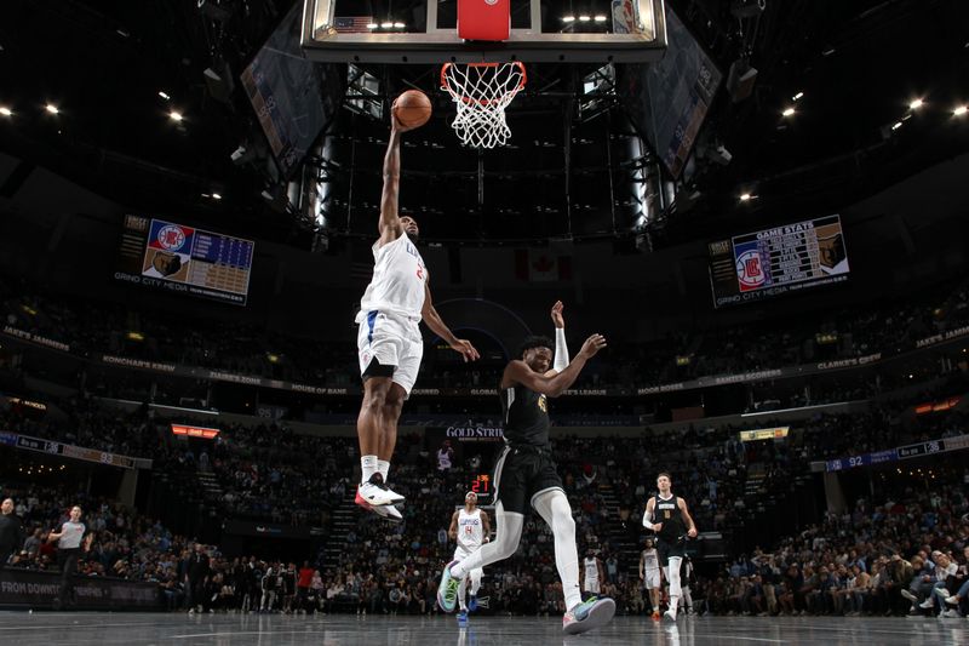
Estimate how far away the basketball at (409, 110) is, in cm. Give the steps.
Endpoints: (412, 89), (412, 129)
Physical size ≈ 30.8 cm
Size in the image = 129 - 89 = 40 px
Focal length ≈ 740 px
Distance = focal length · physical size / size in the image = 740 · 30.8 / 40 = 569.8 cm
